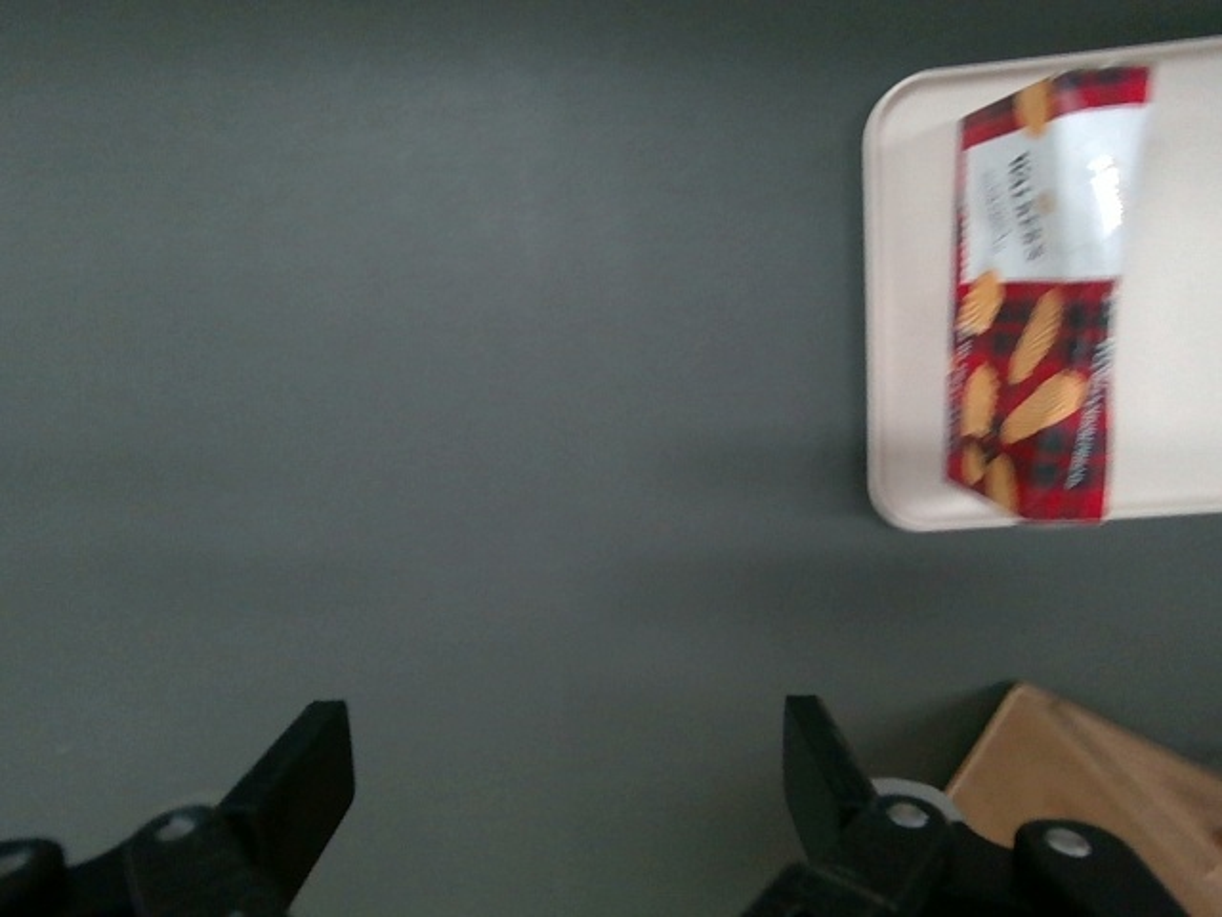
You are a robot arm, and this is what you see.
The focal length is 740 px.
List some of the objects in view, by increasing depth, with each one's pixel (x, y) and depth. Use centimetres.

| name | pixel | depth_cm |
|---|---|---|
| red shortbread packet | [1045, 172] | 34.4 |
| white tray | [1167, 323] | 43.6 |

